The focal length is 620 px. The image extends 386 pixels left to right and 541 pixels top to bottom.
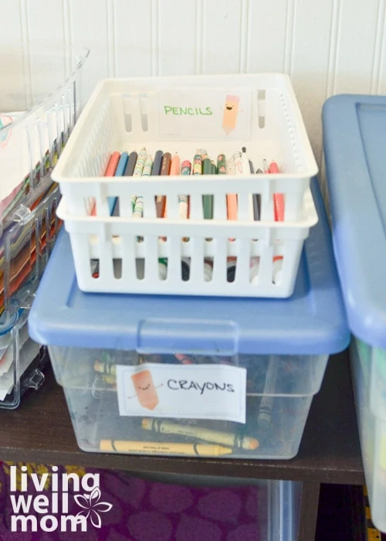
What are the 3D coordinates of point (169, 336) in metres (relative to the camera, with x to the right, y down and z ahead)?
(-0.02, 0.06, 0.55)

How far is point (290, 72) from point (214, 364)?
467 mm

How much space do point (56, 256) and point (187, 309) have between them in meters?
0.17

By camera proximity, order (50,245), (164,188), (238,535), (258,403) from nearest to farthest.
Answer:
(164,188)
(258,403)
(50,245)
(238,535)

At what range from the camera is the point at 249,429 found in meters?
0.64

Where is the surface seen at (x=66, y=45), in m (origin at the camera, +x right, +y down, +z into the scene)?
(-0.18, -0.31, 0.86)

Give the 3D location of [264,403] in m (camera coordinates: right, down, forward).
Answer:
(0.07, 0.13, 0.63)

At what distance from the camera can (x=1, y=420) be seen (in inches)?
27.5

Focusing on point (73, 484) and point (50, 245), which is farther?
point (73, 484)

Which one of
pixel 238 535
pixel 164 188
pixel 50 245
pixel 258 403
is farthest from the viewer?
pixel 238 535

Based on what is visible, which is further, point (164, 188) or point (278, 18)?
point (278, 18)

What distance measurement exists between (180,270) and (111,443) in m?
0.21

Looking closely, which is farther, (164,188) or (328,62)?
(328,62)

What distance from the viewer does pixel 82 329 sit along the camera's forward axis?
550 millimetres

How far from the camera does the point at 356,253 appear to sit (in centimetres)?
54

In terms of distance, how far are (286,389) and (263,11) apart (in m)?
0.50

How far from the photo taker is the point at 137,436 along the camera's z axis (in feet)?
2.10

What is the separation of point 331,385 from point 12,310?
382mm

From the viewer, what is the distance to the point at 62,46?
2.83ft

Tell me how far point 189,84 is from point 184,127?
0.18ft

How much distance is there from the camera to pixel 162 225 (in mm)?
535

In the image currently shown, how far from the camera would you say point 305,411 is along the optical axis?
0.62m

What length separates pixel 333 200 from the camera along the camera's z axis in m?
0.63
